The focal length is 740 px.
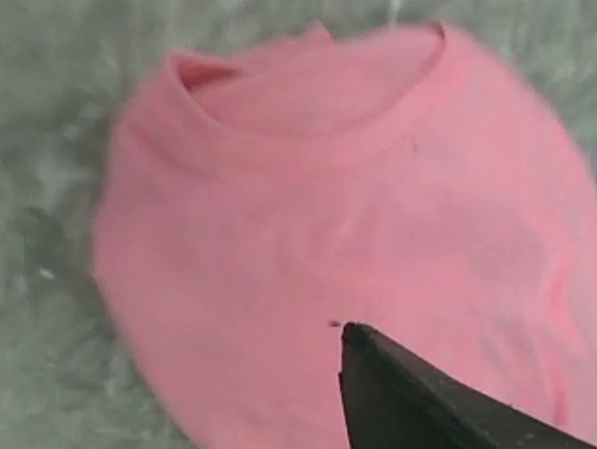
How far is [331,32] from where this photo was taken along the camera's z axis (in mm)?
331

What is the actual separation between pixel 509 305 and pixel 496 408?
0.28m

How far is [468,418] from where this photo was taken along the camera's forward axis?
0.324 feet

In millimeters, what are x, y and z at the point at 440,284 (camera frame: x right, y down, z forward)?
(65, 29, 359)

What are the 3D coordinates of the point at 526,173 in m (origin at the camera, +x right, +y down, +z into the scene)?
(0.110, -0.025, 0.384)

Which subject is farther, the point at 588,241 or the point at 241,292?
the point at 588,241

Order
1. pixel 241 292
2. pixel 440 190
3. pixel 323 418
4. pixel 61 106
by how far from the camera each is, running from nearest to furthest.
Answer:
pixel 61 106 → pixel 241 292 → pixel 323 418 → pixel 440 190

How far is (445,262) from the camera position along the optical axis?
0.36 m

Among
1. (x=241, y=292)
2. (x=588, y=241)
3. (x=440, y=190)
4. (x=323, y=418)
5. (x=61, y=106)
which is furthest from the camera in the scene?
(x=588, y=241)

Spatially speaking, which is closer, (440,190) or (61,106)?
(61,106)

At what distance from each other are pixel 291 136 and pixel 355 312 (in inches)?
3.29

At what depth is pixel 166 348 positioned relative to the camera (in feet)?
0.98

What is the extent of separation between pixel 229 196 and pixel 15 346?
0.10 meters

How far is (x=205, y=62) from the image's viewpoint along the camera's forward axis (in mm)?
280

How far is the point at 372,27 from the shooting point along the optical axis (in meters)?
0.34

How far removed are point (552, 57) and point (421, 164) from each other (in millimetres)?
105

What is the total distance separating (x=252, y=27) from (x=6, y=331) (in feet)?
0.53

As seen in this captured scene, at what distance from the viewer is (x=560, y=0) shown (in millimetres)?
398

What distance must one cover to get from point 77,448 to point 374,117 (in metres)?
0.19

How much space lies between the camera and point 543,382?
387 mm

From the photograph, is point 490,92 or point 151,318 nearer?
point 151,318

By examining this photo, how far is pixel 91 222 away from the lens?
0.28 meters

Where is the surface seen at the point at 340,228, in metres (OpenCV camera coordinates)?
(0.017, 0.002, 0.328)
